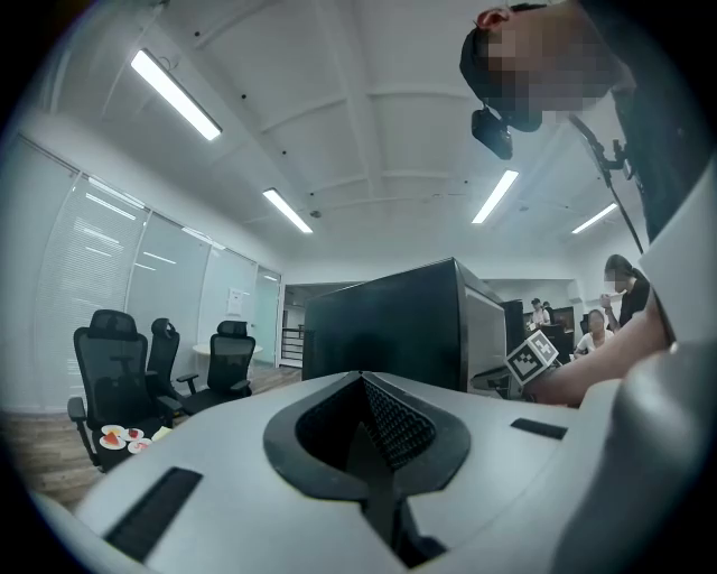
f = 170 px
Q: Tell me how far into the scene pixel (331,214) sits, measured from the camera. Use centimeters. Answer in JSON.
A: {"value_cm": 373.0}
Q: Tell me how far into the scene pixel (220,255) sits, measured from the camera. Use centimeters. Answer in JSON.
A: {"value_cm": 250.1}
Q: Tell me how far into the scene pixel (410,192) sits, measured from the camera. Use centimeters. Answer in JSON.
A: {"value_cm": 304.8}
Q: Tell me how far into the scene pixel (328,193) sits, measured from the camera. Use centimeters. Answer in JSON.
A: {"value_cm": 319.5}
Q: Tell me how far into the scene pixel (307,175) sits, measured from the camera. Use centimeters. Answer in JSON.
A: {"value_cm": 271.3}
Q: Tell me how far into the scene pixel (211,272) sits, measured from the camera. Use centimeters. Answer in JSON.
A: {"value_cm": 231.8}
